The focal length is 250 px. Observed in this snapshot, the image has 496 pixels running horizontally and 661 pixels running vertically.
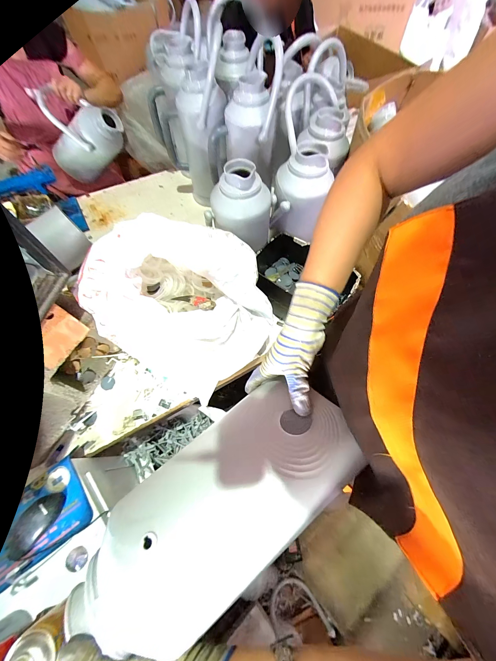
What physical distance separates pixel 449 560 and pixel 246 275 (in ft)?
1.892

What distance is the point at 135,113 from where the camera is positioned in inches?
45.64

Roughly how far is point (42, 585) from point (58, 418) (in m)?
0.331

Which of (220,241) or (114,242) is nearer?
(114,242)

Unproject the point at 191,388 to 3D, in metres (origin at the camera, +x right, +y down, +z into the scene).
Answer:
(-0.161, 0.166, 0.699)

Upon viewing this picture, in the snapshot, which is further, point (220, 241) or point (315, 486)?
point (220, 241)

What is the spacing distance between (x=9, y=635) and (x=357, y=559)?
1.255 metres

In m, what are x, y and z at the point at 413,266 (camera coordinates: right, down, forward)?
(0.115, -0.045, 0.172)

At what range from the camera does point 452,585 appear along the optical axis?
0.150 m

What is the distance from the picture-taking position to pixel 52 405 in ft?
2.164

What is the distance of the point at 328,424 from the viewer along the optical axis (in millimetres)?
298

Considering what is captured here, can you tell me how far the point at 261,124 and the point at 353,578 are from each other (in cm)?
179.7

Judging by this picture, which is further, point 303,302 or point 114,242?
point 114,242

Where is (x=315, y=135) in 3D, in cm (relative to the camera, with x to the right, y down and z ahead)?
(19.6, -56.5, 71.2)

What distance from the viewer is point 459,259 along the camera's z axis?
0.477 feet

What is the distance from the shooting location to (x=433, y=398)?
0.141 m

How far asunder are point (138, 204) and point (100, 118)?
0.290 meters

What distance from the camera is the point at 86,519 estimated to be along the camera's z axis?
0.517 metres

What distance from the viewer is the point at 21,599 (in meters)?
0.463

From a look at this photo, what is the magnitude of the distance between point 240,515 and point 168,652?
0.127 meters

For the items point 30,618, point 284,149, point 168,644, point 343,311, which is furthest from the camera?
point 284,149

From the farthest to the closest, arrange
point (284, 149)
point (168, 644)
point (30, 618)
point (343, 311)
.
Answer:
1. point (284, 149)
2. point (30, 618)
3. point (343, 311)
4. point (168, 644)

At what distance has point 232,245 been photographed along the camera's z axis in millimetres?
643
